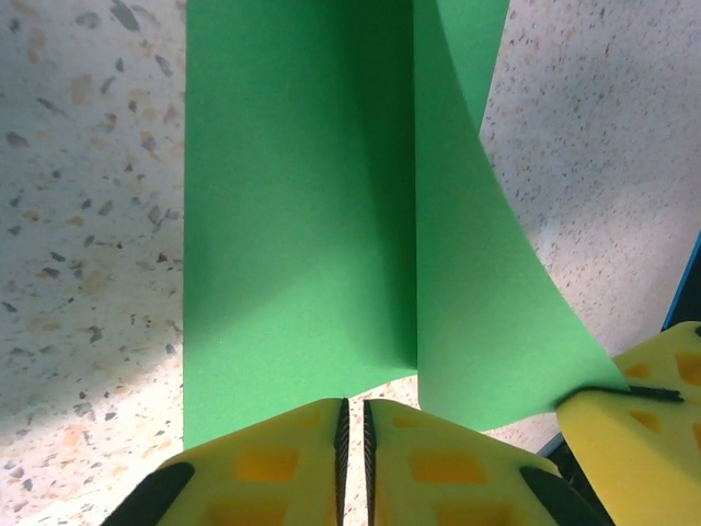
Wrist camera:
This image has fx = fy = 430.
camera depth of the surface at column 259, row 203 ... 10.3 cm
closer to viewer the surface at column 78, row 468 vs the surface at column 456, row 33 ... the surface at column 78, row 468
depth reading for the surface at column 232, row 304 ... 10.7 cm
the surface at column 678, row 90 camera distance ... 27.3 cm
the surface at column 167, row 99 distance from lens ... 8.2 cm
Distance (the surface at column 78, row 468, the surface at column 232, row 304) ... 4.9 cm
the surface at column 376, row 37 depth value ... 10.7 cm
